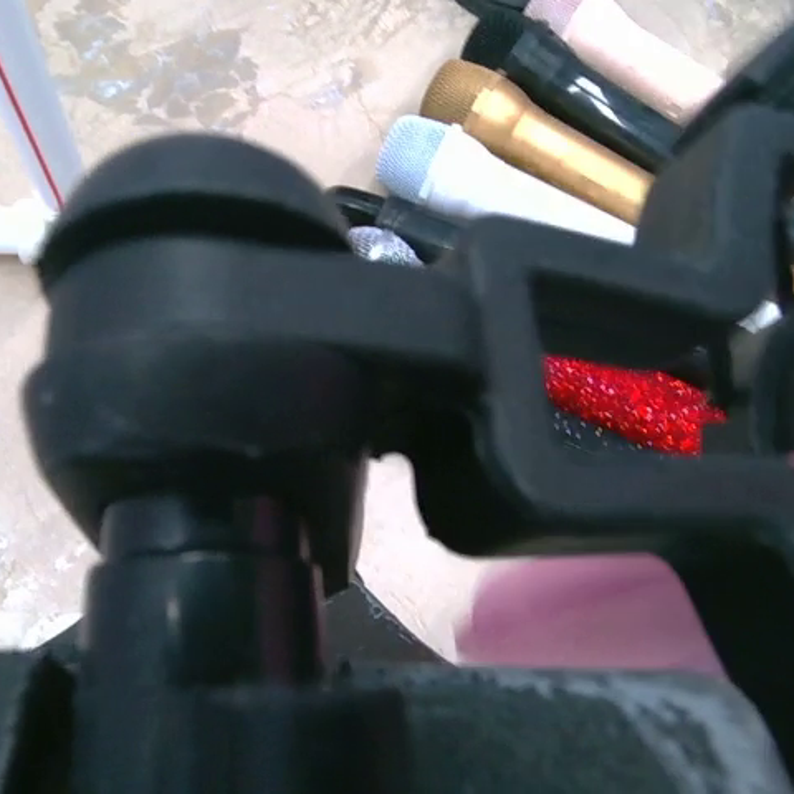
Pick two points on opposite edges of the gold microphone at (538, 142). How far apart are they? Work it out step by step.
Actual span: about 3.2 cm
Edges: (524, 169), (552, 118)
Span in the image = sqrt((552 - 524)^2 + (169 - 118)^2) = 58 px
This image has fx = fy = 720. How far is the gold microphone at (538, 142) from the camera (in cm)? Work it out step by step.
Depth = focal length * actual span / span in the image = 720 * 3.2 / 58 = 39.7 cm
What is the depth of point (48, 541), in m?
0.336
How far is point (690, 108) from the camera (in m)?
0.412
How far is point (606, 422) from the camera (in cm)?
34.8
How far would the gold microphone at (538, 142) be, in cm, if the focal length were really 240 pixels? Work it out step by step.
Depth = focal length * actual span / span in the image = 240 * 3.2 / 58 = 13.2 cm
